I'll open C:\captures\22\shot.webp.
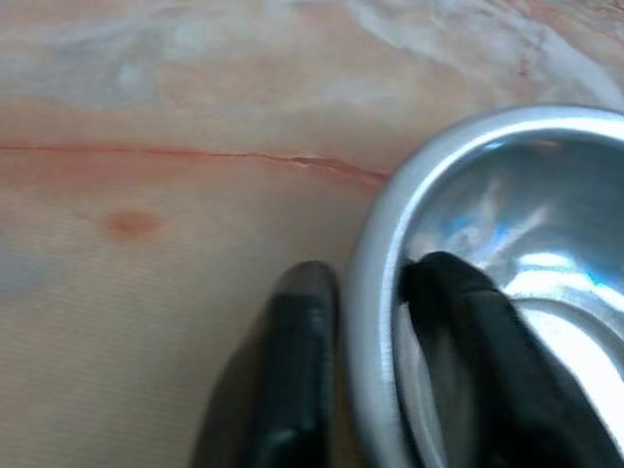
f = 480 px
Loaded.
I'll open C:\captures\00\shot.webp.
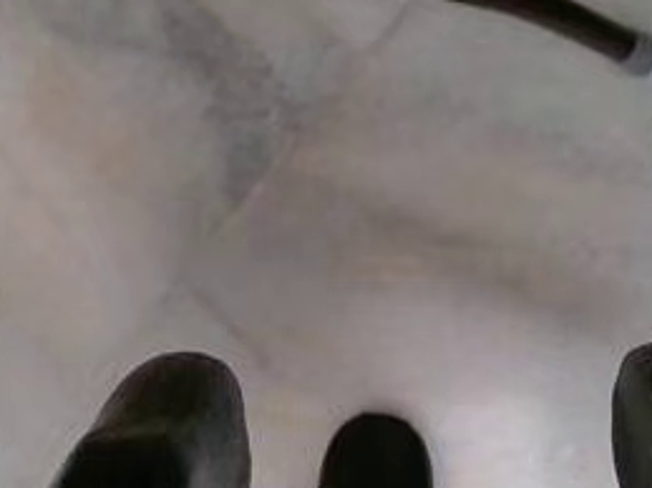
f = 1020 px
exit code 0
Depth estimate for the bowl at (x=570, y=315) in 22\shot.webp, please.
I'd estimate 13.0 centimetres.

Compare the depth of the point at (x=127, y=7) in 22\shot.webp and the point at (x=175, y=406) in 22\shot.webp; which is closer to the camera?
The point at (x=175, y=406) in 22\shot.webp, by the look of it.

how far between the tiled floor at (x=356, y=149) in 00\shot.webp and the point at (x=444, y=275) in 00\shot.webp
Approximately 9.7 centimetres.

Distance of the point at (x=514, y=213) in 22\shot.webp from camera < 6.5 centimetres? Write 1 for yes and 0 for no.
0

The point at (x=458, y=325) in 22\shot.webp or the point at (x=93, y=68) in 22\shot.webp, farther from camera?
I'd go with the point at (x=93, y=68) in 22\shot.webp.

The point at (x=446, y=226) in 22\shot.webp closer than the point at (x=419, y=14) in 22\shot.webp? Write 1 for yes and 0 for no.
1

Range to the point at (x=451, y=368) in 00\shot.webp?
62.1 centimetres.

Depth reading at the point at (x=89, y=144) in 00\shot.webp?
It's about 65.6 centimetres away.

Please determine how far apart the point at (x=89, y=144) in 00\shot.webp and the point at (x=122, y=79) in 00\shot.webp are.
Roughly 4.7 centimetres in a straight line.

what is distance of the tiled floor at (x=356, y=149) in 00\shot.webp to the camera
About 64.5 centimetres.

